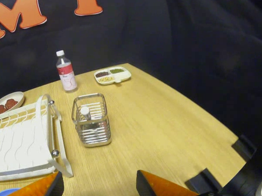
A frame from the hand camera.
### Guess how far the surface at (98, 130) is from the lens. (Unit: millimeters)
Depth: 276 mm.

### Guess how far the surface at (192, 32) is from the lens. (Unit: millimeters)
Depth: 682 mm.

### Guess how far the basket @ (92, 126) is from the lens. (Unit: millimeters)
Depth: 279 mm.

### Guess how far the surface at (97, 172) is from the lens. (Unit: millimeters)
Depth: 224 mm.

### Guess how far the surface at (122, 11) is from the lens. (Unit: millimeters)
Depth: 662 mm.

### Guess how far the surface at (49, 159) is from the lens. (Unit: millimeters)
Depth: 170 mm.

